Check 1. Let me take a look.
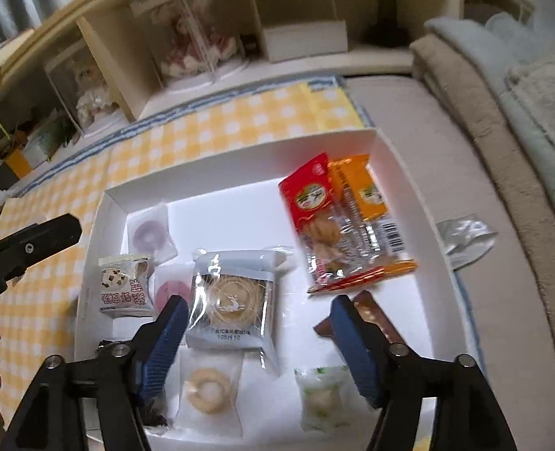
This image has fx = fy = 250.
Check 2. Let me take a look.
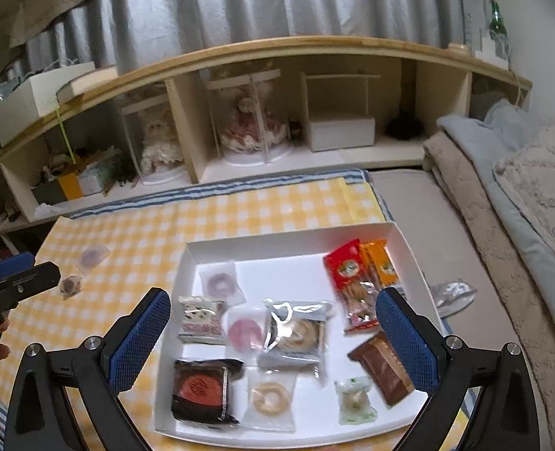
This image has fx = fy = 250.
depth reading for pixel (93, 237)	418 millimetres
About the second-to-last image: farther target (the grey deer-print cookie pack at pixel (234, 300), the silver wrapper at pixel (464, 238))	the silver wrapper
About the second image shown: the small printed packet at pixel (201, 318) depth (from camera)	276 millimetres
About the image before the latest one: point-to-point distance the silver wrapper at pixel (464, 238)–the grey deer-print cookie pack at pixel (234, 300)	233 millimetres
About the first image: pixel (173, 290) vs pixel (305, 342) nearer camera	pixel (305, 342)
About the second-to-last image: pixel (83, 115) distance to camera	384 millimetres
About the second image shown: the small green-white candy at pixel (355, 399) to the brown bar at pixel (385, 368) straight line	48 millimetres
